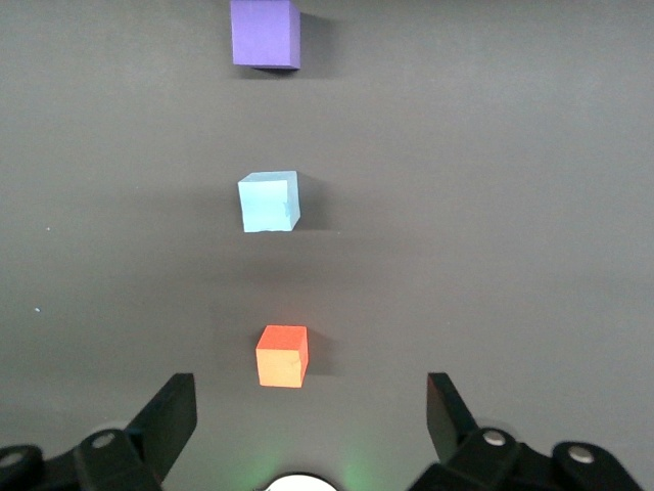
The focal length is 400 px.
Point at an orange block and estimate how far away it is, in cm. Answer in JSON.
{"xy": [282, 348], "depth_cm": 54.0}
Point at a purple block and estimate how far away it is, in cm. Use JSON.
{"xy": [264, 25], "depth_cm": 39.3}
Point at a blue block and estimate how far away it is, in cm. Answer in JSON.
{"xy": [269, 193], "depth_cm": 44.7}
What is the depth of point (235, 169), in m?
0.510
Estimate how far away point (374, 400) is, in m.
0.616
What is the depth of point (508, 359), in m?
0.564
